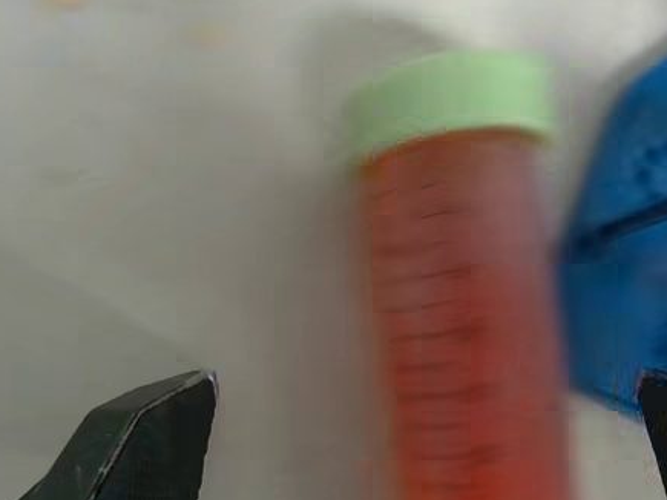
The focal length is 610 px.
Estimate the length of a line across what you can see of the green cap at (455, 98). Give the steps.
Actual span: about 3.6 cm
Opposite edges: (343, 114), (548, 85)
Span in the image = sqrt((548 - 343)^2 + (114 - 85)^2) = 207 px
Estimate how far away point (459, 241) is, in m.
0.095
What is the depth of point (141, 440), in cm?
7.3
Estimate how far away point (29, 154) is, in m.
0.099
